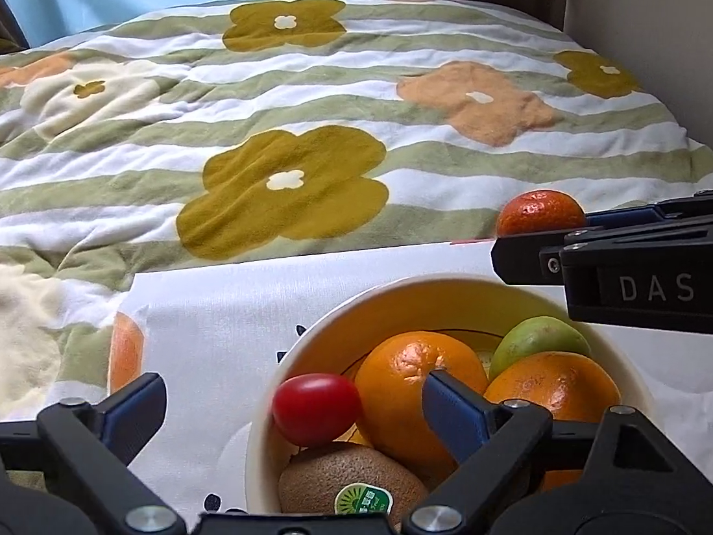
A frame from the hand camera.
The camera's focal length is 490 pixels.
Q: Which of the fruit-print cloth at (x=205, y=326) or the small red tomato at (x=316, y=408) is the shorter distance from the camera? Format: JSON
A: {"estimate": "small red tomato"}
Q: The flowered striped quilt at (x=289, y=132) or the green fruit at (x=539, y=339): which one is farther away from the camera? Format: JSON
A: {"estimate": "flowered striped quilt"}
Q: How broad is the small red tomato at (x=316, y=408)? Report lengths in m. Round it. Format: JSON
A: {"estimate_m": 0.04}
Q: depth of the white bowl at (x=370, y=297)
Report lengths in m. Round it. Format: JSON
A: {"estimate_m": 0.24}
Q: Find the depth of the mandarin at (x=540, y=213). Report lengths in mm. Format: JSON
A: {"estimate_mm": 170}
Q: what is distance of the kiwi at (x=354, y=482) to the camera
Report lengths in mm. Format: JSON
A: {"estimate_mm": 170}
